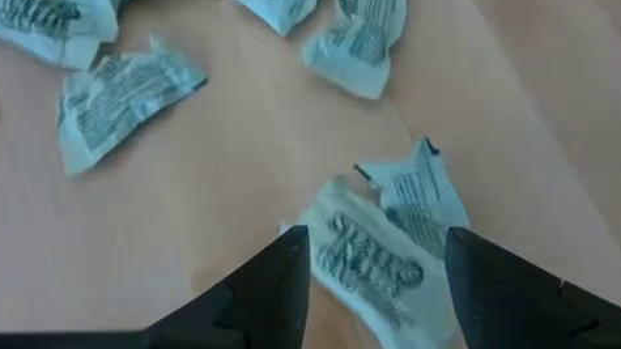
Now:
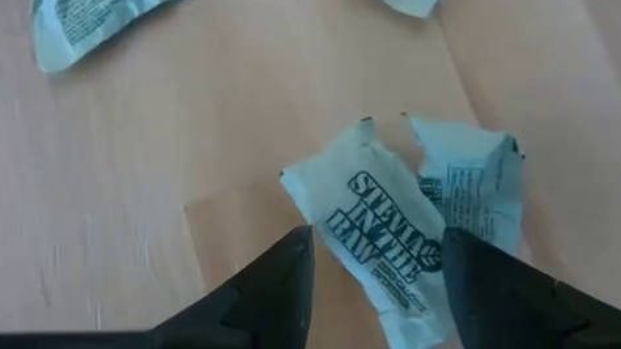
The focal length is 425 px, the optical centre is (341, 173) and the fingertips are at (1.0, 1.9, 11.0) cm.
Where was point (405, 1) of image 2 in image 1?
[360, 87]
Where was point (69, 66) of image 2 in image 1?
[90, 168]
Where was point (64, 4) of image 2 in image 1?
[83, 118]
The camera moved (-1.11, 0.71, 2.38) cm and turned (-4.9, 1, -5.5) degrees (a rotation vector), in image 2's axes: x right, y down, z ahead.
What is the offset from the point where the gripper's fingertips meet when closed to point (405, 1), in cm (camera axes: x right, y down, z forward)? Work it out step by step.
Same point in image 1: (360, 87)
Lens distortion: small
With the camera's turn undone = (360, 87) rotated by (4.9, -1, 5.5) degrees = (363, 50)
Shift in y = 50 - 1 = 49 px
Pixels from centre = 50 - 173 = -123 px
Depth = (focal length * move down - pixels from centre * move ahead) / shift = (425 * 0.71 - (-123) * 2.38) / 49 = (301.75 - (-292.74)) / 49 = 594.49 / 49 = 12.1 cm
Right of the camera = (x - centre x) * depth / focal length = (405 - 341) * 12.1 / 425 = 1.8 cm
Down from the camera = (y - centre y) * depth / focal length = (1 - 173) * 12.1 / 425 = -4.9 cm
Offset = (right, down, depth) - fingertips = (1.8, -4.9, 12.1) - (1.0, 1.9, 11.0) = (0.8, -6.8, 1.1) cm
Between the fingers? no
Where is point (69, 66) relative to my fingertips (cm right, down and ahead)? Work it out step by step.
Same point in image 1: (90, 168)
Lens distortion: small
With the camera's turn undone = (90, 168) rotated by (4.9, -1, 5.5) degrees = (81, 106)
Shift in y = 106 - 66 = 40 px
Pixels from centre = 106 - 173 = -67 px
Depth = (focal length * move down - pixels from centre * move ahead) / shift = (425 * 0.71 - (-67) * 2.38) / 40 = (301.75 - (-159.46)) / 40 = 461.21 / 40 = 11.5 cm
Right of the camera = (x - centre x) * depth / focal length = (69 - 341) * 11.5 / 425 = -7.4 cm
Down from the camera = (y - centre y) * depth / focal length = (66 - 173) * 11.5 / 425 = -2.9 cm
Offset = (right, down, depth) - fingertips = (-7.4, -2.9, 11.5) - (1.0, 1.9, 11.0) = (-8.4, -4.8, 0.5) cm
Between the fingers? no
